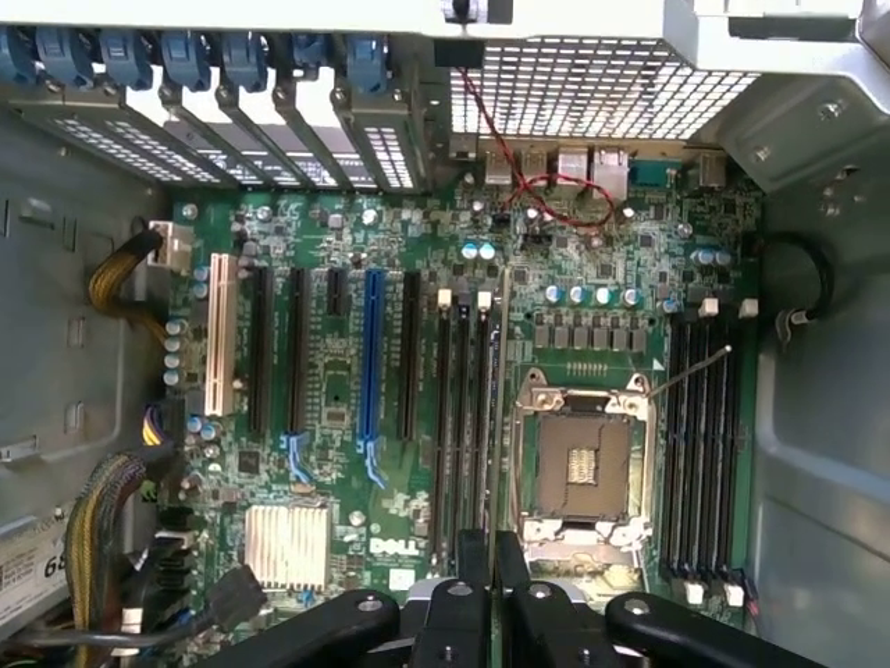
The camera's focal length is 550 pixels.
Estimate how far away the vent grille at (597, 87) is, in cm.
20.8
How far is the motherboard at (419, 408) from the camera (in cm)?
29.8
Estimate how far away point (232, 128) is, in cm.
21.4
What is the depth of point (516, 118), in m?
0.242
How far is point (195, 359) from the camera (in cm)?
30.3
